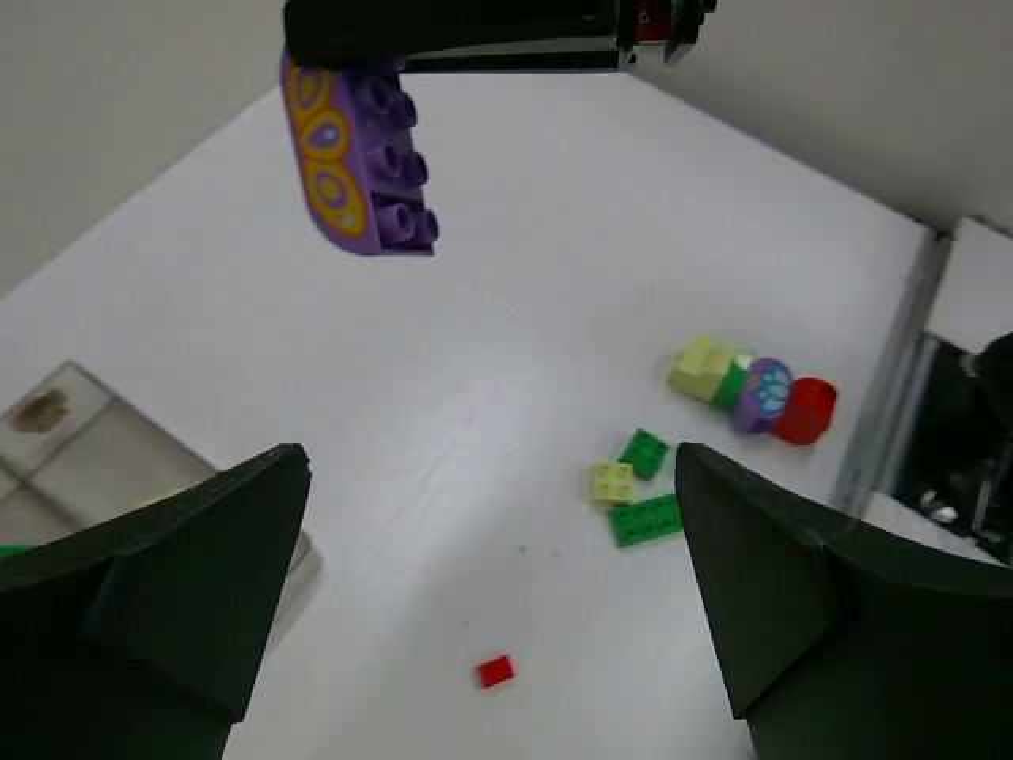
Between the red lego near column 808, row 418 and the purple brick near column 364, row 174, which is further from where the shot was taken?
red lego
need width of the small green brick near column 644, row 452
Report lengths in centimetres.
3.2
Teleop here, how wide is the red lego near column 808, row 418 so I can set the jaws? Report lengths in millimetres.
38
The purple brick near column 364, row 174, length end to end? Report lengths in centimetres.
4.4
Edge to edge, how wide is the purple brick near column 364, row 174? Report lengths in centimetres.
3.0
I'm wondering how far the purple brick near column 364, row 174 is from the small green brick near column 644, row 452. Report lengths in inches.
16.1
